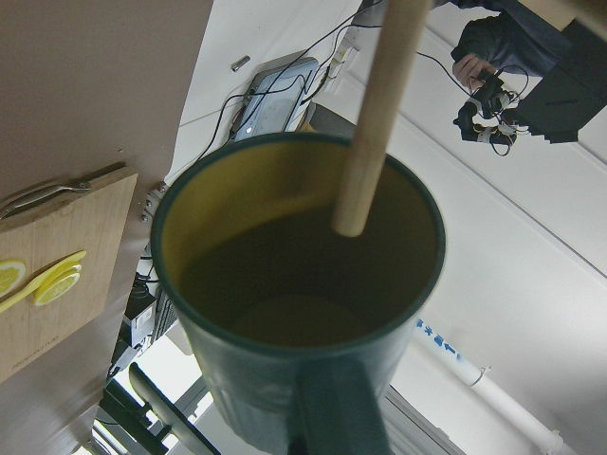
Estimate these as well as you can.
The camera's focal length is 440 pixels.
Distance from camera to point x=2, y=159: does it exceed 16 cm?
yes

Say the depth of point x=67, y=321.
64.3 cm.

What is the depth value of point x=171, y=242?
12.6 cm from the camera.

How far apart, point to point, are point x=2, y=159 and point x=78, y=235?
I'd say 15.6 cm.

